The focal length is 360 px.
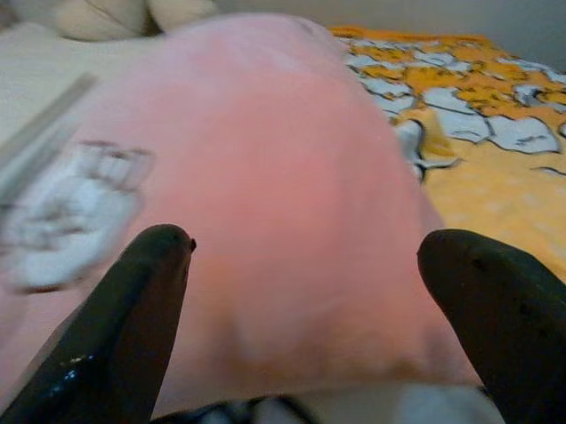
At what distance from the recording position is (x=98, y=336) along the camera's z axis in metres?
0.057

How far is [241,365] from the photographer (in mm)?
137

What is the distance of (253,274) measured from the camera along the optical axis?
134mm

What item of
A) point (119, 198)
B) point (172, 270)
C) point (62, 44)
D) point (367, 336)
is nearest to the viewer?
point (172, 270)

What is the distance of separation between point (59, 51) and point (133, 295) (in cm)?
107.6

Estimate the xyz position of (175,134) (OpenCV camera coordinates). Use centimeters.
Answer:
(-5.2, -3.7, 17.5)

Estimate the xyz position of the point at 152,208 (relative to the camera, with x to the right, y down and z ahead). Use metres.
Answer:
(-0.054, -0.001, 0.150)

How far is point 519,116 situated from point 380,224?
1.896 feet

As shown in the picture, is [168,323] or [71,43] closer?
[168,323]

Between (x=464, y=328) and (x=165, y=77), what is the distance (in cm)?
20.8

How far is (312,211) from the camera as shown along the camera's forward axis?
0.143 meters

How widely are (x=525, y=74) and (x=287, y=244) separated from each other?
924 millimetres

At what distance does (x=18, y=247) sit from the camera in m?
0.158

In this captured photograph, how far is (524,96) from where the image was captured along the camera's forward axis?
681 millimetres

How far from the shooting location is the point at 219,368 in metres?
0.138

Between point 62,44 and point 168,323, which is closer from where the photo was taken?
point 168,323

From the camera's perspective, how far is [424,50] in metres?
1.000

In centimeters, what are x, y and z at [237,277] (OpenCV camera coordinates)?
(-1.7, 2.4, 13.4)

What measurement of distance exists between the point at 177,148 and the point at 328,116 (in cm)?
7.4

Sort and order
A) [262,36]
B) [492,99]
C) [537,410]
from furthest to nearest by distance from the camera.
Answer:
[492,99] → [262,36] → [537,410]

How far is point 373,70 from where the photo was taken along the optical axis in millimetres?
807

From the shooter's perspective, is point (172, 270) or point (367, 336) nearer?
point (172, 270)

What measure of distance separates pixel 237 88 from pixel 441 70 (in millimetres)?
787
